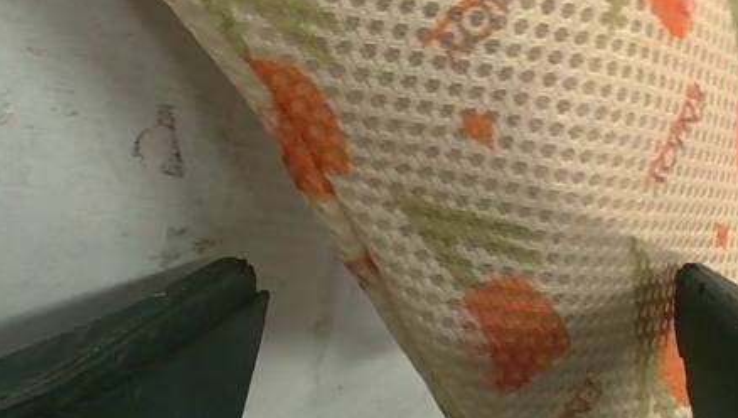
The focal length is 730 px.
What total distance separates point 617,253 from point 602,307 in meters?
0.01

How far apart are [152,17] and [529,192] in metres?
0.07

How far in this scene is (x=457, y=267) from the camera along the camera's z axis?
116mm

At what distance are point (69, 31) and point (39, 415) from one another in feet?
0.21

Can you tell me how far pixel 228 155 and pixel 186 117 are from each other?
14 mm

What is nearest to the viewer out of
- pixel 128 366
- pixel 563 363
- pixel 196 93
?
pixel 128 366

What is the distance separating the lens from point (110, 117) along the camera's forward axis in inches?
5.17

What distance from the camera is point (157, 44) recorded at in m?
0.14

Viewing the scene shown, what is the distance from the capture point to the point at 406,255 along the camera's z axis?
11.6 centimetres

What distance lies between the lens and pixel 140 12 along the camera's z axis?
133 mm

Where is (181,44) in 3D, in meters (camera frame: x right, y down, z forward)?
(-0.034, -0.031, 0.141)

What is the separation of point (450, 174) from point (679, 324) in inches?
2.35

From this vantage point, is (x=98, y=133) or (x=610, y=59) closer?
(x=610, y=59)

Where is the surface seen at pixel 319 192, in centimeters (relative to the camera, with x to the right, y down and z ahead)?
(-0.7, -0.3, 11.6)

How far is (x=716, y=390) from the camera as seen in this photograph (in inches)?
4.41

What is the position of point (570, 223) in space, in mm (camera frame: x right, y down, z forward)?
(32, 2, 114)

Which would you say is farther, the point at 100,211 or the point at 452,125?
the point at 100,211

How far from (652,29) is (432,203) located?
4.6 cm

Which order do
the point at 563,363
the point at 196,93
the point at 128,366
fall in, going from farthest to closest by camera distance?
the point at 196,93 > the point at 563,363 > the point at 128,366

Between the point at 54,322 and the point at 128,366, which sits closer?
the point at 128,366

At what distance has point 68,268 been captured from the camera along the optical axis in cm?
12.9

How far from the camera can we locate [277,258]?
0.17 metres

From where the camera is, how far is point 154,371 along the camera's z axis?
0.11m
